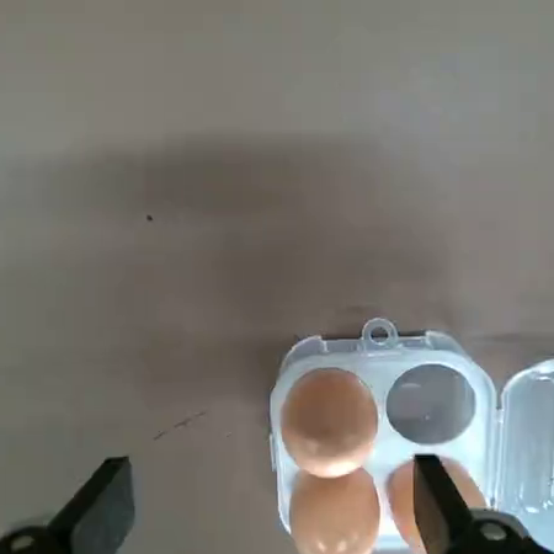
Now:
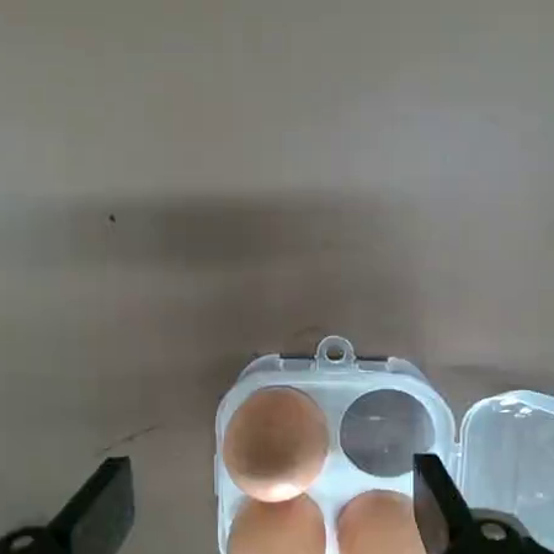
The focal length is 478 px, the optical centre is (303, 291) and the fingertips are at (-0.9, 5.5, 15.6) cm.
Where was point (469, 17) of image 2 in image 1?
out of view
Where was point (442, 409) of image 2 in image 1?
[483, 379]
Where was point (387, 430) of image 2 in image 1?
[430, 400]
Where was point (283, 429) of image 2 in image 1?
[334, 409]
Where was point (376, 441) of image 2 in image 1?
[421, 411]
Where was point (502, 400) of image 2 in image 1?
[540, 370]
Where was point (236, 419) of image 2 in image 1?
[290, 401]
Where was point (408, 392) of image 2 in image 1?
[448, 365]
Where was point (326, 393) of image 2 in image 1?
[372, 372]
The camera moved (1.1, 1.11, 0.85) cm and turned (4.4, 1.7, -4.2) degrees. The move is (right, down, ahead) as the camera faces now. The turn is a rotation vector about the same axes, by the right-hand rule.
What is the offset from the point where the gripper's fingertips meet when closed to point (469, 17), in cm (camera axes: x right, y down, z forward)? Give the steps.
In image 1: out of view, so can't triangulate
Depth ≈ 19.9 cm
Right of the camera = (x − centre x) × depth / focal length = (469 − 303) × 19.9 / 478 = 6.9 cm
Down from the camera = (y − centre y) × depth / focal length = (17 − 291) × 19.9 / 478 = -11.4 cm
Offset = (right, down, depth) − fingertips = (6.9, -11.4, 19.9) − (-0.9, 5.5, 15.6) = (7.8, -16.9, 4.3) cm
If I closed now, would that point be between the fingertips? no
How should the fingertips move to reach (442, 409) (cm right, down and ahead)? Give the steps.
In image 1: (483, 379)
Lens distortion: small
With the camera's turn undone = (483, 379) rotated by (-4.4, -1.7, 4.2) degrees = (462, 429)
Disparity in x = 462 − 442 = 20 px
Pixels from centre = 462 − 303 = 159 px
Depth = (focal length × move right − pixels from centre × move ahead) / disparity = (478 × 1.1 − 159 × 0.85) / 20 = (525.8 − 135.15) / 20 = 390.65 / 20 = 19.5 cm
Right of the camera = (x − centre x) × depth / focal length = (442 − 303) × 19.5 / 478 = 5.7 cm
Down from the camera = (y − centre y) × depth / focal length = (409 − 291) × 19.5 / 478 = 4.8 cm
Offset = (right, down, depth) − fingertips = (5.7, 4.8, 19.5) − (-0.9, 5.5, 15.6) = (6.6, -0.7, 3.9) cm
If I closed now, would that point be between the fingertips? no
